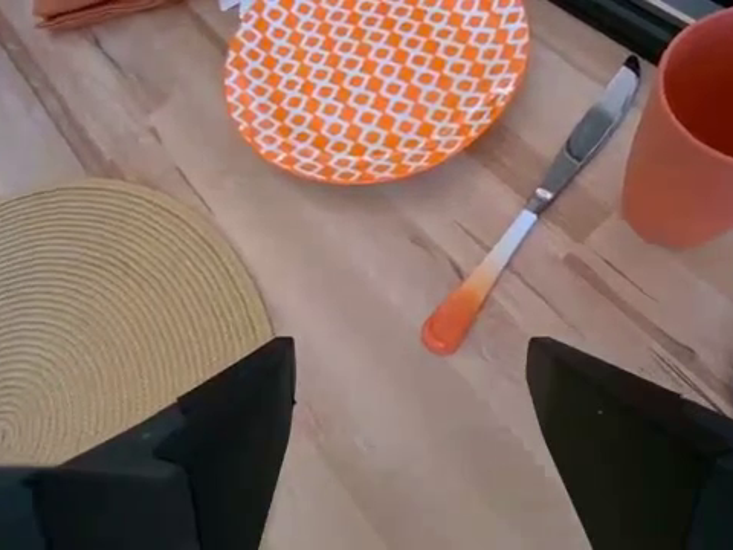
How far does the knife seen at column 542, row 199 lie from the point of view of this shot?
294mm
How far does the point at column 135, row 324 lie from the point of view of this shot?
323mm
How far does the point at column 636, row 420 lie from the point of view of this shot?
70mm
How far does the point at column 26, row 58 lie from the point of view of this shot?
445mm
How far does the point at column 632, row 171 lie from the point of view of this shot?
245mm
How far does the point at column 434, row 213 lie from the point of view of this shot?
309mm
